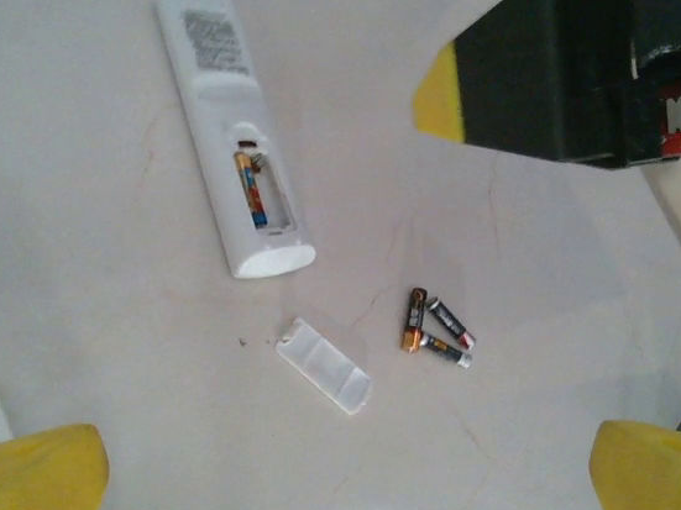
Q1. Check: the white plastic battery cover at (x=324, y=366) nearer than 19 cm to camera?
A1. no

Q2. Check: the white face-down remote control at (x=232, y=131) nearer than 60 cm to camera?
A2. yes

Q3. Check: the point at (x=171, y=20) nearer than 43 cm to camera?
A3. yes

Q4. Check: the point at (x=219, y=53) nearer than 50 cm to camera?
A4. yes

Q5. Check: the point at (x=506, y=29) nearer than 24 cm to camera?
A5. yes

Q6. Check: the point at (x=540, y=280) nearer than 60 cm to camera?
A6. yes

